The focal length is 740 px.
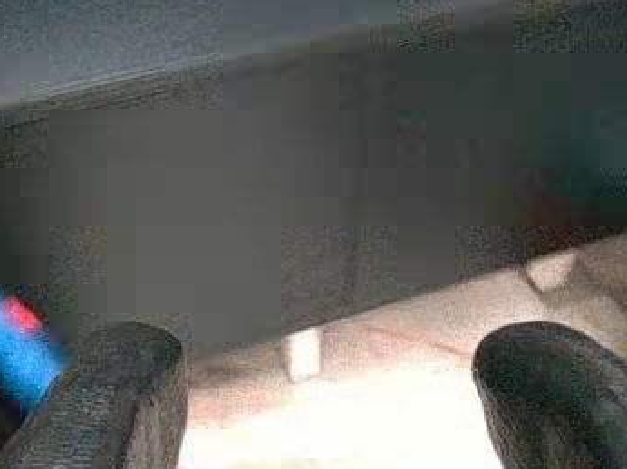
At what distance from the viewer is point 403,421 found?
0.90 m

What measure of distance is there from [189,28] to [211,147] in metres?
0.08

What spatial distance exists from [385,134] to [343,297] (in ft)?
0.65

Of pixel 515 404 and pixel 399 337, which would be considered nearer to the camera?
pixel 515 404

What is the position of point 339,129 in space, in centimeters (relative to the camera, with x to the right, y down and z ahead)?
(2.0, -7.7, 56.3)

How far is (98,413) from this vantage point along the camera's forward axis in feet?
0.22

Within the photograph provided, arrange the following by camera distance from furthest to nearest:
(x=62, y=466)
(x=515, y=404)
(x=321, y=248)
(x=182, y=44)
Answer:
(x=321, y=248)
(x=182, y=44)
(x=515, y=404)
(x=62, y=466)

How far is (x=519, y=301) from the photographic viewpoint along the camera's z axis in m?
1.03

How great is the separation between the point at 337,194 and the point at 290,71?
0.14 meters

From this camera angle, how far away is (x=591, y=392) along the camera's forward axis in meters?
0.07

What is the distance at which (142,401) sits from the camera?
7.2 centimetres

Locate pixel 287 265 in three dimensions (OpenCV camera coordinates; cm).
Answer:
(-2.3, 2.8, 65.5)

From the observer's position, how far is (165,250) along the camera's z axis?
1.892 ft

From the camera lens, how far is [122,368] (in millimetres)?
79

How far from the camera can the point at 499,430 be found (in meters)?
0.10

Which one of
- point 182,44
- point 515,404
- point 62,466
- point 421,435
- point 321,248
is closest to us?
point 62,466

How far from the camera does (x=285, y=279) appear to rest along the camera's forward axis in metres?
0.67

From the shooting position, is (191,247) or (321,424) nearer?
(191,247)

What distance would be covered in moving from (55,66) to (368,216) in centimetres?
29.3

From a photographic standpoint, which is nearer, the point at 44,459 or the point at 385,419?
the point at 44,459

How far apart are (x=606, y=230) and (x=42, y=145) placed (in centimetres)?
60.6

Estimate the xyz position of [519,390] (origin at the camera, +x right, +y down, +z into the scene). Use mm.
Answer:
(25, 19, 90)

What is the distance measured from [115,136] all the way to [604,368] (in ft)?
1.46
